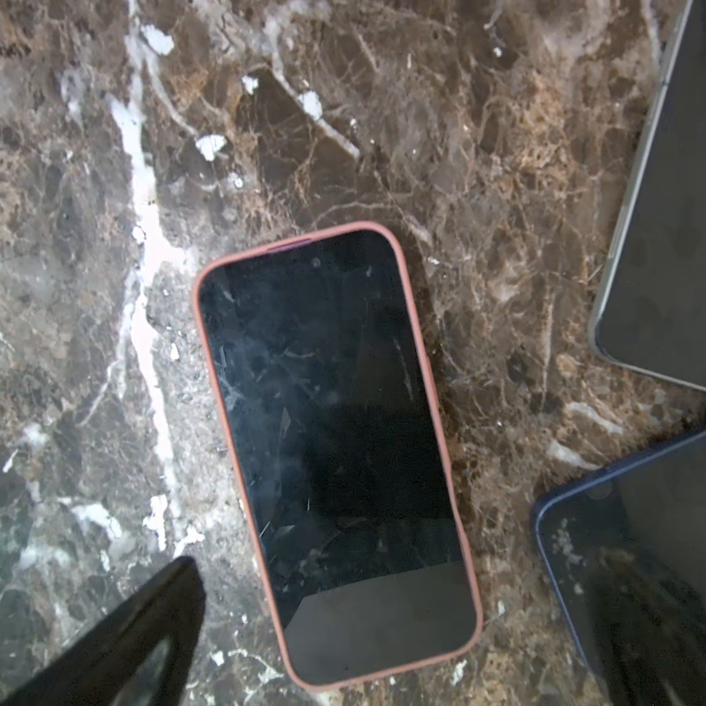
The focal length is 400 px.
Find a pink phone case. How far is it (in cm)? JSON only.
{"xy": [433, 430], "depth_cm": 14.0}
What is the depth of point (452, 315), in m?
0.15
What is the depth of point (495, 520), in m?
0.15
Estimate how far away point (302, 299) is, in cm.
13.7
